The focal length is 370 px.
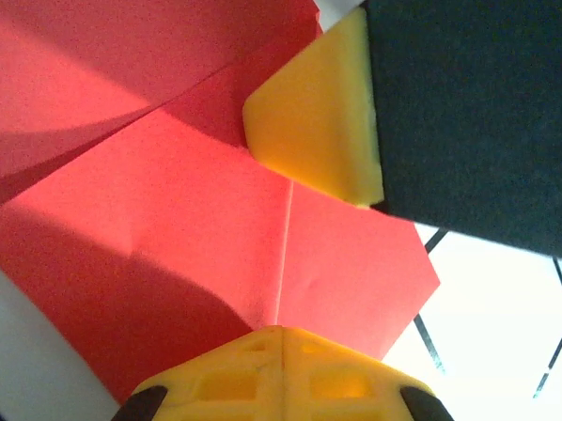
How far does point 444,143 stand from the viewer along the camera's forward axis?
6.0 cm

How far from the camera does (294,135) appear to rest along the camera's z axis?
0.077m

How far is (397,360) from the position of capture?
122 mm

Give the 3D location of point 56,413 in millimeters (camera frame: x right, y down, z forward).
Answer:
(-43, 39, 69)

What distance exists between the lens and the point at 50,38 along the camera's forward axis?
7.2 centimetres

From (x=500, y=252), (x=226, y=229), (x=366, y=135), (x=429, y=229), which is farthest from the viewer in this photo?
(x=500, y=252)

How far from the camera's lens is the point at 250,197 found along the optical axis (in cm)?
9.5

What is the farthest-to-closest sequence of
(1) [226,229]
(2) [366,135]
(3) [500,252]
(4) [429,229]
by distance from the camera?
1. (3) [500,252]
2. (4) [429,229]
3. (1) [226,229]
4. (2) [366,135]

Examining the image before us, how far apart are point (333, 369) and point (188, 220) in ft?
0.146

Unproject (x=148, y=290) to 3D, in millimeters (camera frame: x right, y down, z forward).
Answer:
(-29, 17, 80)

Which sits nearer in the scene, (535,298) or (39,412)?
(39,412)

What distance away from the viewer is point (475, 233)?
0.208 feet

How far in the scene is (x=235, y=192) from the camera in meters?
0.092

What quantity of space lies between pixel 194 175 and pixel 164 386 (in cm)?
4.5

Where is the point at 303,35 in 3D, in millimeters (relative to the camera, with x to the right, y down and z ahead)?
(6, -50, 106)

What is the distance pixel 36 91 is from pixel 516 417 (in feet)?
0.680

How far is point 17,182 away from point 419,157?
0.073 metres

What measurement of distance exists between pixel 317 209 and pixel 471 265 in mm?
80

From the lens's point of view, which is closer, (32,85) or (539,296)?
(32,85)

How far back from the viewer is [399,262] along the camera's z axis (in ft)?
0.408

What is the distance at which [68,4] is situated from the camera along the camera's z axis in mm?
74

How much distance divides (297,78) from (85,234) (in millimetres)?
52
